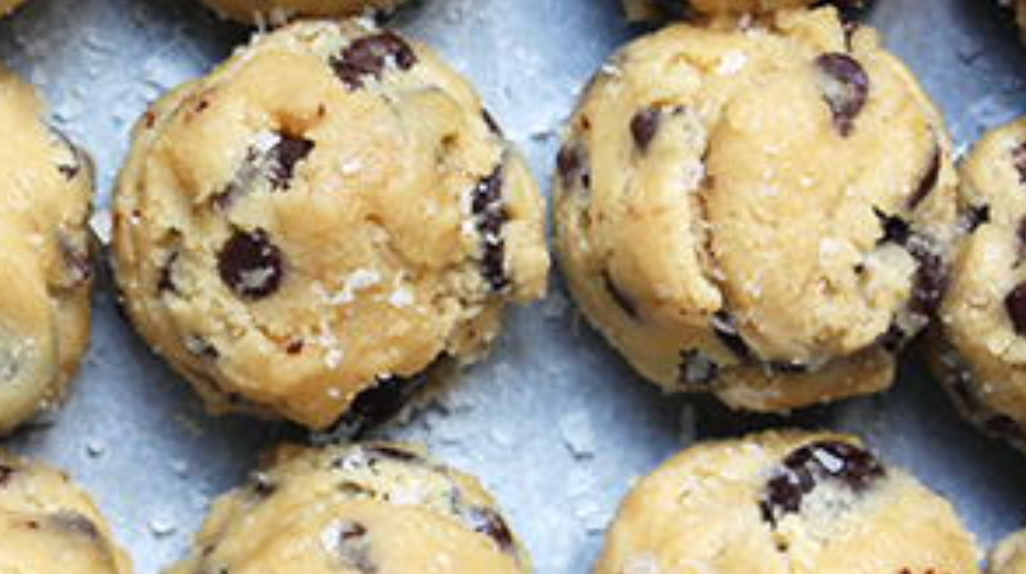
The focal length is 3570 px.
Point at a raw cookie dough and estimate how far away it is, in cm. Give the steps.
Position in the image: (323, 225)
Edges: (113, 260), (537, 187)
Size in the image = sqrt((537 - 113)^2 + (260 - 187)^2) = 430 px
Actual size ≈ 4.3 cm
Depth = focal length * actual size / size in the image = 3570 * 4.3 / 430 = 35.7 cm
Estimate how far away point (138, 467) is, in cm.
37.3
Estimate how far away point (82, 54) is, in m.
0.378
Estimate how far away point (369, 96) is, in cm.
35.7
